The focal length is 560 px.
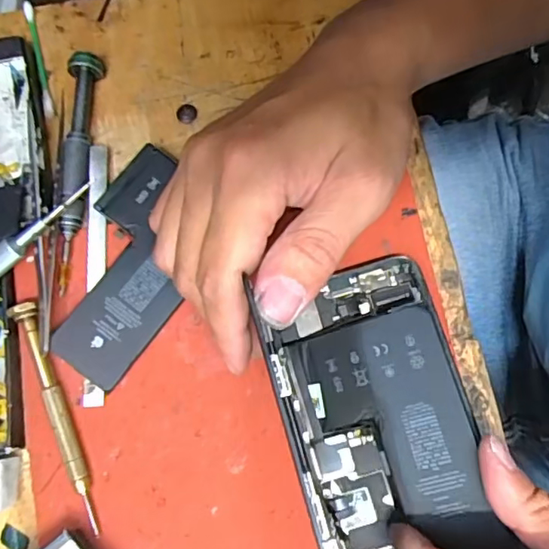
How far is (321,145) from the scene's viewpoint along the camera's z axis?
204 millimetres

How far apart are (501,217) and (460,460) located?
0.745ft

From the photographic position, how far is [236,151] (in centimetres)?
19.9

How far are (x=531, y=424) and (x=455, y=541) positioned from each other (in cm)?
23.7

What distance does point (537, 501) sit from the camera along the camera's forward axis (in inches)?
8.36

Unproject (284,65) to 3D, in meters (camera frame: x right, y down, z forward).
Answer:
(0.006, -0.113, 0.302)

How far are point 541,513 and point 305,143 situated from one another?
164 mm

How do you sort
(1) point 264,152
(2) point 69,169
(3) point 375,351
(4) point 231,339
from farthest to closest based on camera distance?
(2) point 69,169 → (3) point 375,351 → (4) point 231,339 → (1) point 264,152

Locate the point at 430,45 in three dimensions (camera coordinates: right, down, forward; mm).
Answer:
(68, -100, 244)

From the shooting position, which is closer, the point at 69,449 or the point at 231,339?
the point at 231,339

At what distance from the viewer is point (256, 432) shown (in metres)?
0.26

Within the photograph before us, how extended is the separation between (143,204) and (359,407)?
5.55 inches

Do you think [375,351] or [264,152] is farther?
[375,351]

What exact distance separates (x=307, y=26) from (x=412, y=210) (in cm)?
11.9

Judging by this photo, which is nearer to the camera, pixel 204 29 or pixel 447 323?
pixel 447 323

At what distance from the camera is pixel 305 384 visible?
256mm

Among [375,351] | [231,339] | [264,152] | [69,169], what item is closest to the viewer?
[264,152]

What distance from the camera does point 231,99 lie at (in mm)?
298

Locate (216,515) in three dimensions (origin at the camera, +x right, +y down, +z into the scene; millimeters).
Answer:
(-26, 108, 251)

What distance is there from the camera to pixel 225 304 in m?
0.21

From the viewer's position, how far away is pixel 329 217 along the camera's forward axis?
0.663 ft

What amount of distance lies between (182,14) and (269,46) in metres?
0.05

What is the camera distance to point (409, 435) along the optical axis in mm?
239
